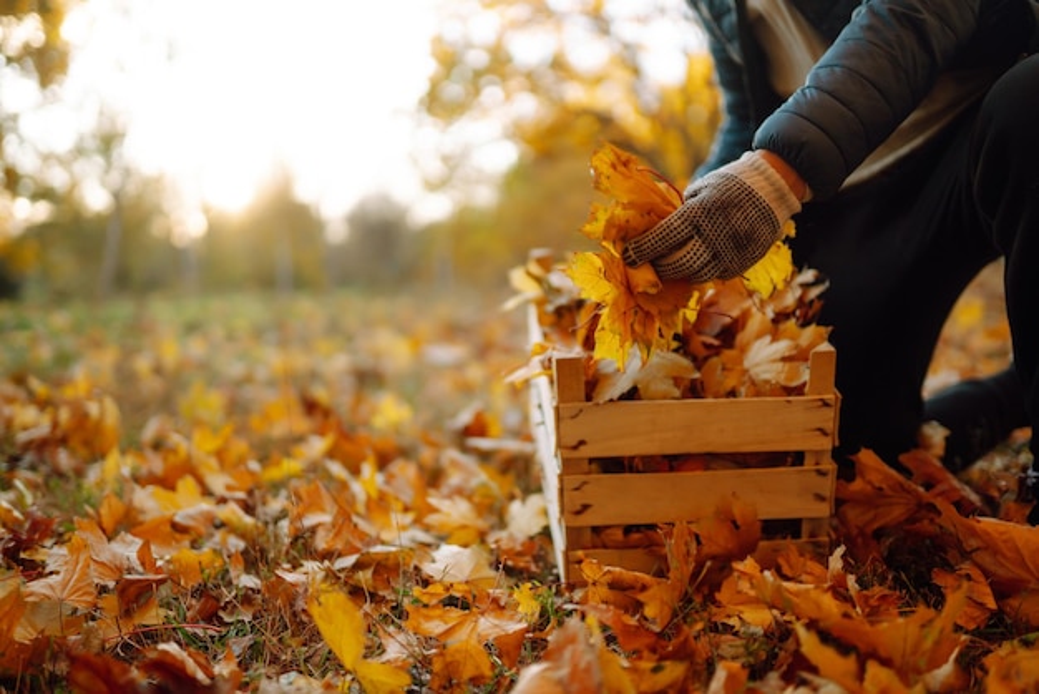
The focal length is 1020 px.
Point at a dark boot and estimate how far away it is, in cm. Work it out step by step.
Position in the image: (978, 415)
Edge pixels: (943, 459), (1019, 382)
Size in the image = √((1019 - 943)² + (459 - 382)²) = 108 px
Physical size ≈ 15.3 cm
Distance = focal length × physical size / size in the image = 1020 × 15.3 / 108 = 144.5 cm
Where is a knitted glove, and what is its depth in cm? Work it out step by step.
Position in the image: (719, 224)
Edge pixels: (631, 266), (785, 183)
Size in the image = √((785 - 631)² + (266 - 183)²) = 175 px
Physical size ≈ 16.6 cm
Distance = focal length × physical size / size in the image = 1020 × 16.6 / 175 = 96.8 cm
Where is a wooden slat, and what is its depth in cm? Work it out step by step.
Position in the image: (694, 495)
Edge pixels: (565, 502), (830, 488)
Size in the image = √((830 - 565)² + (502 - 488)²) = 265 px
Physical size ≈ 29.0 cm
Distance = focal length × physical size / size in the image = 1020 × 29.0 / 265 = 111.6 cm
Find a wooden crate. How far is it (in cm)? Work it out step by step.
Position in the image: (679, 434)
Edge pixels: (543, 467), (829, 454)
Size in the image = √((829 - 543)² + (467 - 454)²) = 286 px
Physical size ≈ 30.7 cm
Distance = focal length × physical size / size in the image = 1020 × 30.7 / 286 = 109.5 cm
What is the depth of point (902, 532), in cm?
119.4
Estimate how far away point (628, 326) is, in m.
1.006
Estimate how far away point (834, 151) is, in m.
0.991
